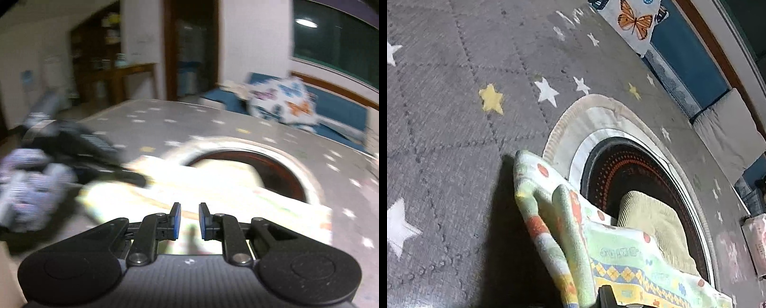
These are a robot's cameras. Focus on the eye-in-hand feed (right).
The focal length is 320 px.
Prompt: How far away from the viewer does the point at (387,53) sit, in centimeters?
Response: about 15.0 centimeters

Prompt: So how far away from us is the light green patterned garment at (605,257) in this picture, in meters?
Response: about 0.180 meters

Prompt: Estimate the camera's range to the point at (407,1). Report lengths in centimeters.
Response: about 17.9 centimeters

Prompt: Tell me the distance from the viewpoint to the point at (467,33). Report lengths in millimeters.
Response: about 210 millimeters

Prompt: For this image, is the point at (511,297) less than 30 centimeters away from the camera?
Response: yes

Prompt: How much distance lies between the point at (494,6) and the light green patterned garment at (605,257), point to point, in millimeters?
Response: about 227 millimeters

